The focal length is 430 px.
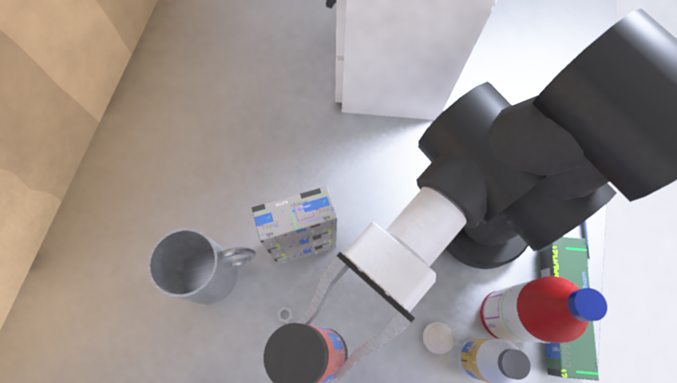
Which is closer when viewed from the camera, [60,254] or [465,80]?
[60,254]

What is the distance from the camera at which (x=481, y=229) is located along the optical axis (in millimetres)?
550

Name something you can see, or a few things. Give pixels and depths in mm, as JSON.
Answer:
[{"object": "ball", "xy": [438, 337], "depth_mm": 548}, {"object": "mug", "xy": [194, 265], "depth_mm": 608}, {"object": "bottle", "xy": [541, 311], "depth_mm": 440}]

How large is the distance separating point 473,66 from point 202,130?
1.502ft

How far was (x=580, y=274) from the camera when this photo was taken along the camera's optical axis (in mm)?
577

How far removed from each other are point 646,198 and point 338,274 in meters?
1.516

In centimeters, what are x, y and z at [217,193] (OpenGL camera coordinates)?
(-18.1, -0.3, -64.7)

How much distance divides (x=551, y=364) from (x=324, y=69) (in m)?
0.546

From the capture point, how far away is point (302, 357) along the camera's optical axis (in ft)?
1.136

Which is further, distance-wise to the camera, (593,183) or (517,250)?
(517,250)

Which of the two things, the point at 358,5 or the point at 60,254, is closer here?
the point at 358,5

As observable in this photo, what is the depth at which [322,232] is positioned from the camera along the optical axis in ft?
1.671

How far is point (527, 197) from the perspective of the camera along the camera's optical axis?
422mm

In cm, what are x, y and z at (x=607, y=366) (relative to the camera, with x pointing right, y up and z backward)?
(82.7, -53.8, -132.5)

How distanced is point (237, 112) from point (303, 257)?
25.8 centimetres

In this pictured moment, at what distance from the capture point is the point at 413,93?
0.624 m

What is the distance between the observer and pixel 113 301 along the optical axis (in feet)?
1.953

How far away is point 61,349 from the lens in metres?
0.575
